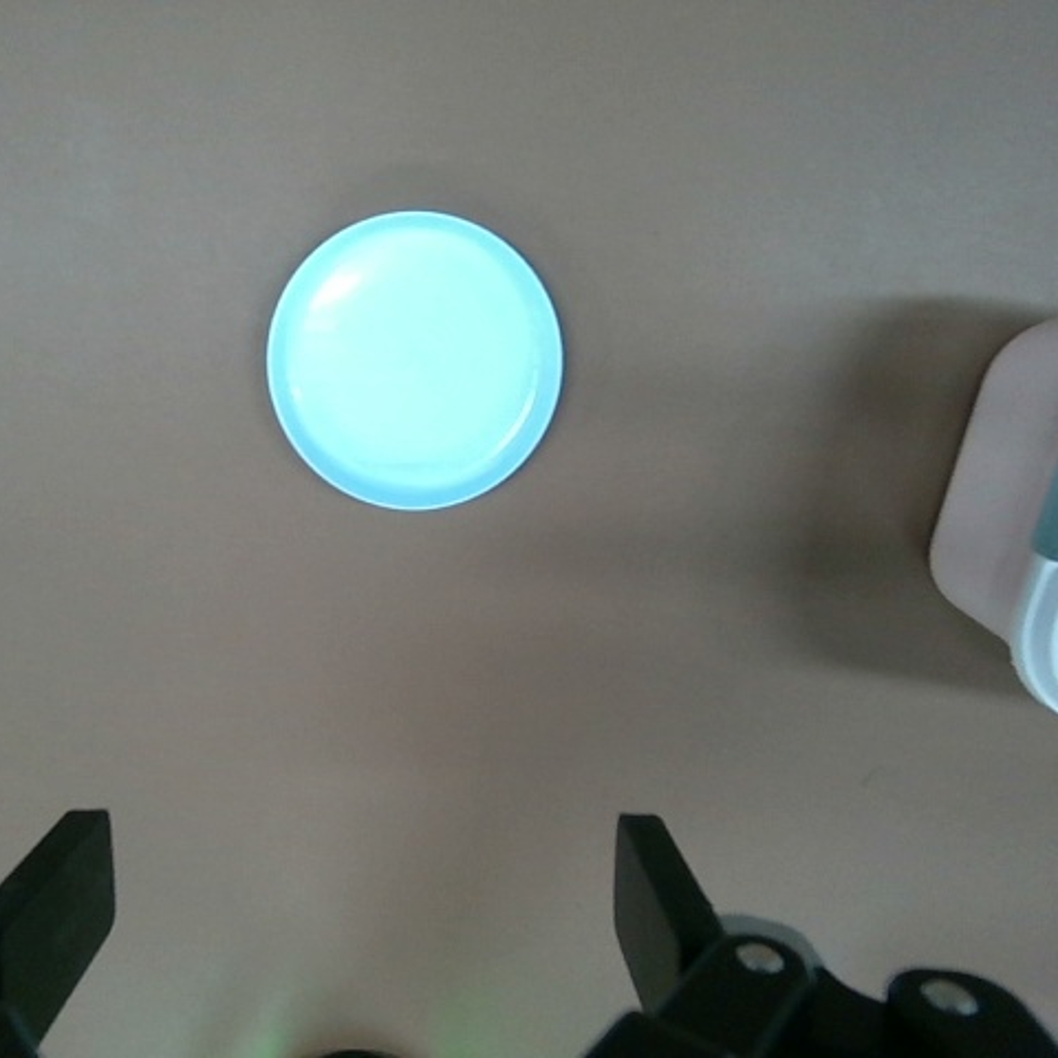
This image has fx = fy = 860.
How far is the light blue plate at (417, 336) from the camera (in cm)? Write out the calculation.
Physical size ≈ 18.5 cm
Edges: (414, 212), (414, 508)
Size in the image = 508 - 212 = 296 px
Depth = focal length · physical size / size in the image = 860 · 18.5 / 296 = 53.8 cm
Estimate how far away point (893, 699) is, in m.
0.609
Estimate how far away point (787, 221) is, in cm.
53.0
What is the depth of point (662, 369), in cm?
55.5
